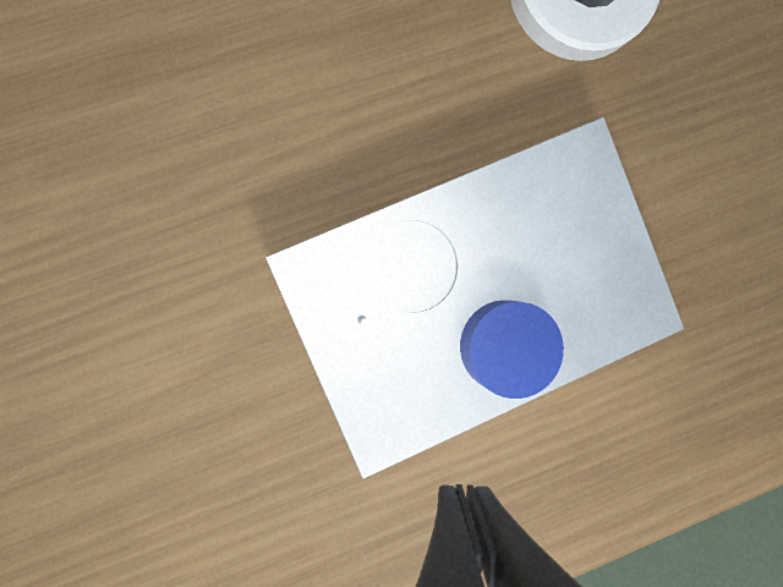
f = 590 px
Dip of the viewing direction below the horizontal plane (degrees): 82
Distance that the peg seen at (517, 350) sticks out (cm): 2.1
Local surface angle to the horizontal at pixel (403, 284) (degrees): 0
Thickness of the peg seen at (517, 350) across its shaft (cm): 5.1
